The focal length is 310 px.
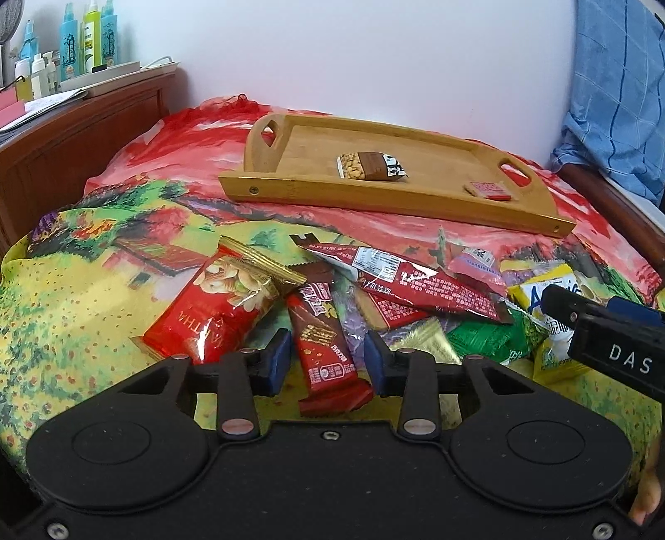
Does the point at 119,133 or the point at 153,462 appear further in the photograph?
the point at 119,133

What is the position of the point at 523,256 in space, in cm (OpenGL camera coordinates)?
(18.1, 0.5, -25.1)

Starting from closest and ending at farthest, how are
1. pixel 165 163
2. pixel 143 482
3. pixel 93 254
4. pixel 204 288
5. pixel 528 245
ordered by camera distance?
pixel 143 482, pixel 204 288, pixel 93 254, pixel 528 245, pixel 165 163

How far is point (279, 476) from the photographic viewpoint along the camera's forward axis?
46 mm

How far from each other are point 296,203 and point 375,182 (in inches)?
2.81

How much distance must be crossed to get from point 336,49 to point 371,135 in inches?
11.10

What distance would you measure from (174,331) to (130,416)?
88 millimetres

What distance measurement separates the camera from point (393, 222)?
0.26 metres

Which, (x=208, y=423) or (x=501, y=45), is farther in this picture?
(x=501, y=45)

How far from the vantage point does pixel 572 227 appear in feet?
0.91

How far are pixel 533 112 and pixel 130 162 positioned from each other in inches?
33.74

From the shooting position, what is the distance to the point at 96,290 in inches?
7.08

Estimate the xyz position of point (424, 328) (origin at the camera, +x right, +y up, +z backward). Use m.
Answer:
(0.054, -0.038, -0.170)

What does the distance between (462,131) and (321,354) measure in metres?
0.69

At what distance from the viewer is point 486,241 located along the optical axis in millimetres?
261

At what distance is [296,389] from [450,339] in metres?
0.09

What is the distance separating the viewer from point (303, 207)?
0.27 m

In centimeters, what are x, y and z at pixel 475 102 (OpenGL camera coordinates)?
(33.7, 37.1, -59.6)

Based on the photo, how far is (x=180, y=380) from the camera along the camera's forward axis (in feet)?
0.25

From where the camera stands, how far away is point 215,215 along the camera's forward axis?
252 mm

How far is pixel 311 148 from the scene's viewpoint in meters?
0.37

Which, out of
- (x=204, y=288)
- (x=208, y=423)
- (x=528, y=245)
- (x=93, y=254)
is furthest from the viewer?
(x=528, y=245)

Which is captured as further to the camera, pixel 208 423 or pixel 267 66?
pixel 267 66
